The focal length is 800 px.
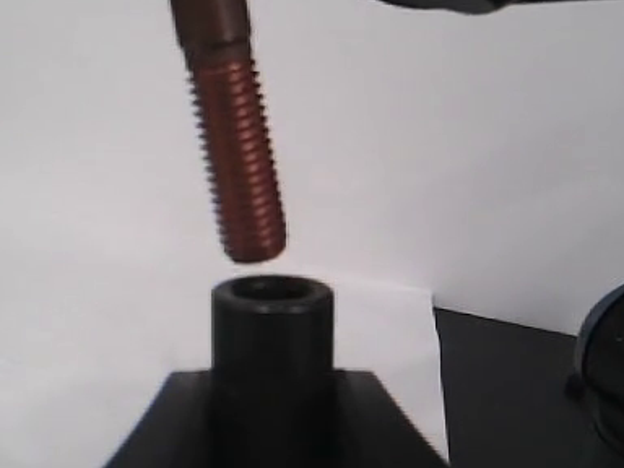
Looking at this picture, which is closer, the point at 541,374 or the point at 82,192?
the point at 541,374

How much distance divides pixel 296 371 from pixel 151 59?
2.063 feet

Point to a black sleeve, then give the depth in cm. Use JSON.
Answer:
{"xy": [270, 398], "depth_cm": 10.6}

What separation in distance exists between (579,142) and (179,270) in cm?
35.5

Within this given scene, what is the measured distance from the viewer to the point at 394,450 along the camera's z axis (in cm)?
9.2

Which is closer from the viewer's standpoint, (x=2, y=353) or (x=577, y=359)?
(x=577, y=359)

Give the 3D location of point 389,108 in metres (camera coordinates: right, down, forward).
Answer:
(0.065, -0.107, 0.681)

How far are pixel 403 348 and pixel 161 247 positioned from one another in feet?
0.82

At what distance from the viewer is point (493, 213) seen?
70.9 cm

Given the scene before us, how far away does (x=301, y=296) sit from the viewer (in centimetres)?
11.6

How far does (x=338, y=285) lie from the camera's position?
74.4 centimetres

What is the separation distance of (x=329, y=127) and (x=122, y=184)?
203 mm

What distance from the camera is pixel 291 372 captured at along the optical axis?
10.6 cm

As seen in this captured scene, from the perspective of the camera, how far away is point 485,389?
24.30 inches

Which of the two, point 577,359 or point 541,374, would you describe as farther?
point 541,374

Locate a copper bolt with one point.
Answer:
(225, 86)

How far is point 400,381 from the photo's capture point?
604 mm

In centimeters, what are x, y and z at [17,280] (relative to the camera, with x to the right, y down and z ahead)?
(-24.0, 3.8, 64.2)

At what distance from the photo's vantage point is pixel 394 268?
2.434 ft
